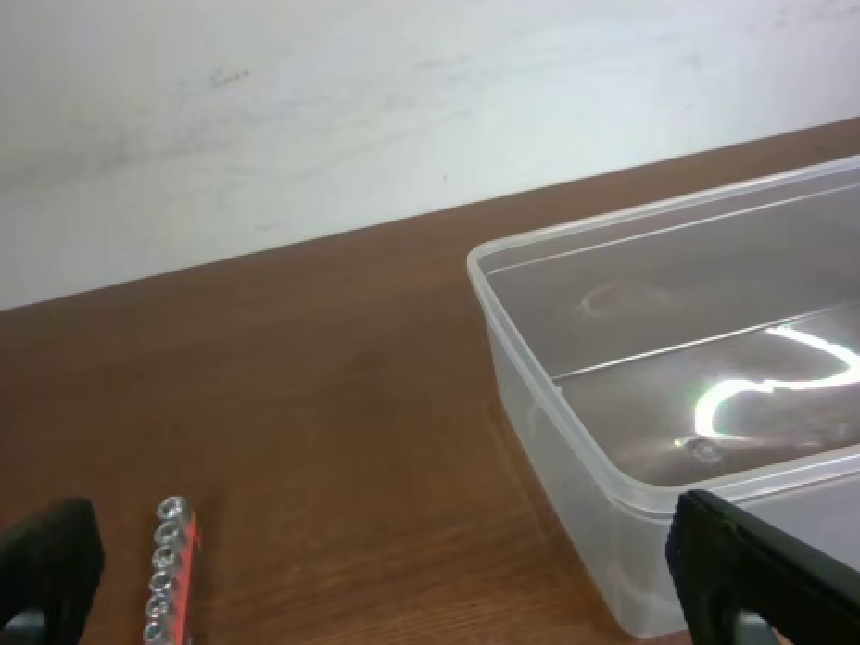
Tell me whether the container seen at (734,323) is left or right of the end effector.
Pretty sure it's right.
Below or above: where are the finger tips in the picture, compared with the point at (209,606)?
The finger tips appear above the point at (209,606) in the picture.
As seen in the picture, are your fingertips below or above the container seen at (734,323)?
The fingertips appear below the container seen at (734,323) in the picture.
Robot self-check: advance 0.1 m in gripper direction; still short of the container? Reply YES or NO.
YES.
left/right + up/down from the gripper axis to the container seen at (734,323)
Go 0.215 m to the right and 0.098 m down.
